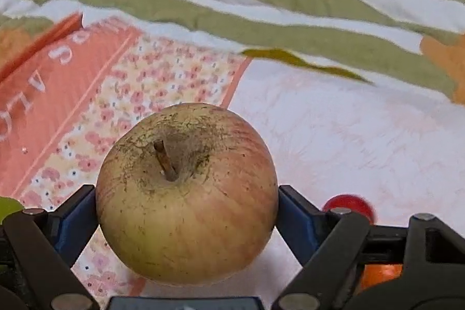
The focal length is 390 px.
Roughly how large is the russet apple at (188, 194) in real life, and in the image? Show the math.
Actual size ≈ 6.0 cm
Edges: (96, 194), (277, 194)
Size in pixels = 277 - 96 = 181 px
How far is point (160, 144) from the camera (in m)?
0.127
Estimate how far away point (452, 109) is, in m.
0.271
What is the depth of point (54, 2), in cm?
79.8
